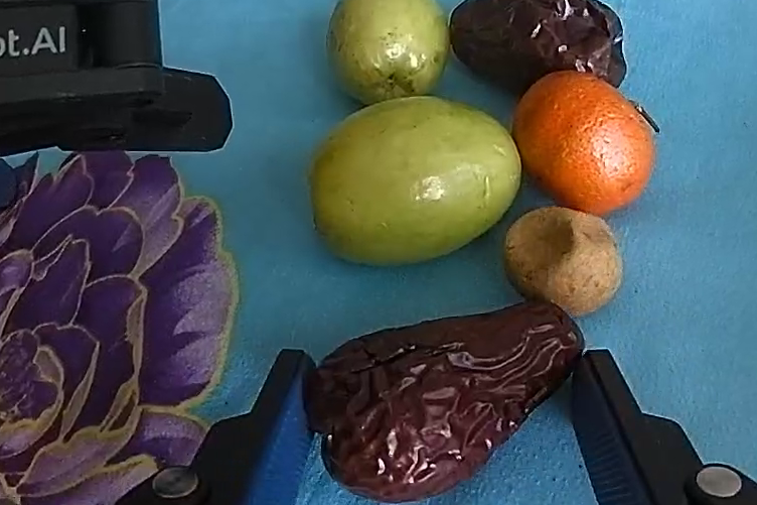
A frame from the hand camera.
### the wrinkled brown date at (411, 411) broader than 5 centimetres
no

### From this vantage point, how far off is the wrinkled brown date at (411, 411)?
103 millimetres

